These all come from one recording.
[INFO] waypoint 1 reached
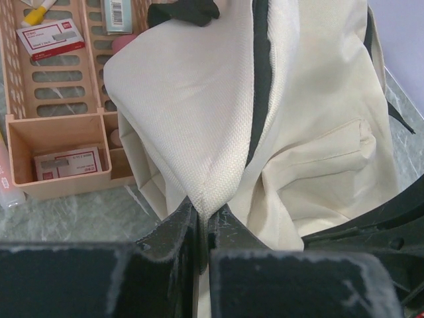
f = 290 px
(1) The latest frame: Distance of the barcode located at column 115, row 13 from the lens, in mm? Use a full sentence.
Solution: The distance between the lens and the barcode located at column 115, row 13 is 373 mm.
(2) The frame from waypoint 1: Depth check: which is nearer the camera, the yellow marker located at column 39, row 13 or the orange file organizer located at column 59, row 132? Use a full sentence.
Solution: In the comparison between the yellow marker located at column 39, row 13 and the orange file organizer located at column 59, row 132, the closer to the camera is the orange file organizer.
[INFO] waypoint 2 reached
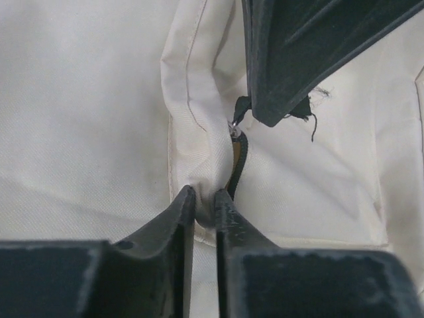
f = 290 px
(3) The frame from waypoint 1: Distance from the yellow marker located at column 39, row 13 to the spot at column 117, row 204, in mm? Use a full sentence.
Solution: Measured point to point, the spot at column 117, row 204 and the yellow marker located at column 39, row 13 are 275 mm apart.
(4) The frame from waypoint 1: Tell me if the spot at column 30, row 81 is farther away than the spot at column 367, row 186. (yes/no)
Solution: yes
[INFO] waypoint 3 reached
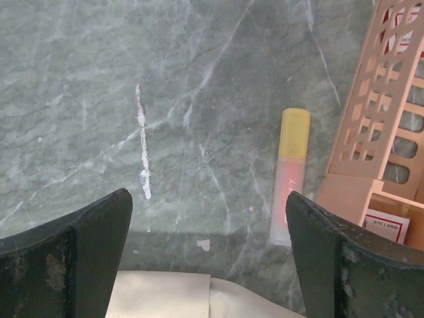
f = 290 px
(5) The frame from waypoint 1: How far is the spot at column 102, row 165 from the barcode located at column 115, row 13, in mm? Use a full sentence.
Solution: The distance from the spot at column 102, row 165 to the barcode located at column 115, row 13 is 198 mm.
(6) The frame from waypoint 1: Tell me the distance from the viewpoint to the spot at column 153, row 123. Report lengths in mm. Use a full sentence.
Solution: The estimated depth of the spot at column 153, row 123 from the camera is 147 mm.
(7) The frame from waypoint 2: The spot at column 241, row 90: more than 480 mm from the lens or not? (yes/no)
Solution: no
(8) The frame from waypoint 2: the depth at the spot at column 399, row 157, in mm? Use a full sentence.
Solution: The spot at column 399, row 157 lies at roughly 239 mm from the camera.
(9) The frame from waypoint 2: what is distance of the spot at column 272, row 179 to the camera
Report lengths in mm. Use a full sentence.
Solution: The distance between the lens and the spot at column 272, row 179 is 205 mm.
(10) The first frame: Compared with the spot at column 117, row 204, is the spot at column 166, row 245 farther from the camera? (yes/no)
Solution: no
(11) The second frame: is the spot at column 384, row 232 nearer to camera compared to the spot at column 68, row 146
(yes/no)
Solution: no
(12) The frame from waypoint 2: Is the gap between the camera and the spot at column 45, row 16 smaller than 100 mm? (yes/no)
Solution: no
